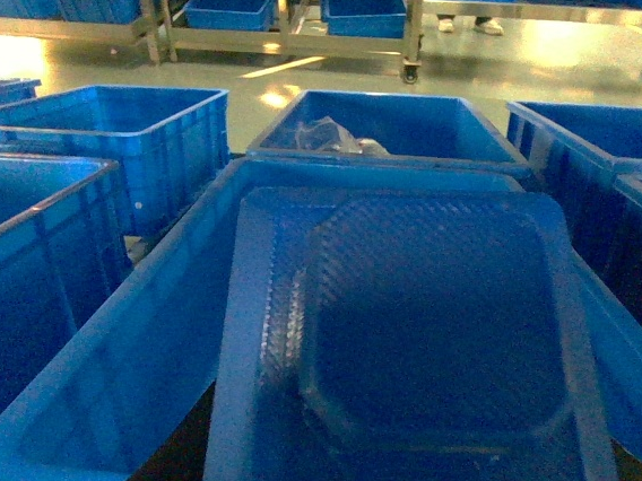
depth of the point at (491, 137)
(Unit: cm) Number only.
68
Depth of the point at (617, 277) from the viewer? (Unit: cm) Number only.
52
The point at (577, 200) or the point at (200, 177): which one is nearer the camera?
point at (577, 200)
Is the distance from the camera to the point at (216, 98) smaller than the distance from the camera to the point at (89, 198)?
nope
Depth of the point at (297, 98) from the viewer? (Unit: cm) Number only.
90
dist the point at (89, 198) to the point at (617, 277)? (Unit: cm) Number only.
60
